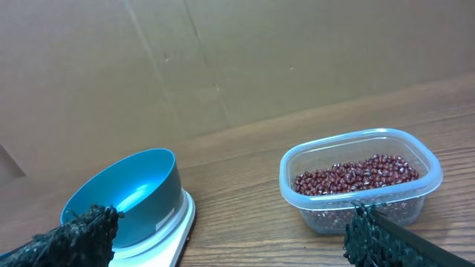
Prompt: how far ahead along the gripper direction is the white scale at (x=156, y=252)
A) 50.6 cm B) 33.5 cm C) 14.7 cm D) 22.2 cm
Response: C

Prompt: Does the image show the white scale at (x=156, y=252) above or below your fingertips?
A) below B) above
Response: A

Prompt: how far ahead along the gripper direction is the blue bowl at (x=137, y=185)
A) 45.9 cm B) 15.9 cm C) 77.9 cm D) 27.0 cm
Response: D

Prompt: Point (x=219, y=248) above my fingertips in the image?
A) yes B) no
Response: B

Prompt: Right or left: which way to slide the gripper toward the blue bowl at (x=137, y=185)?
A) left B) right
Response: A

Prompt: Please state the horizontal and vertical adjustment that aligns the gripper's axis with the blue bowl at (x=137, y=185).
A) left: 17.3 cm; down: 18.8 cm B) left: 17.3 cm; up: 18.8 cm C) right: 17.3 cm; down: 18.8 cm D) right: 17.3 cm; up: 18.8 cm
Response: A

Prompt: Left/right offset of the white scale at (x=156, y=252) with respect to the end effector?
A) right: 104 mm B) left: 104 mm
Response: B

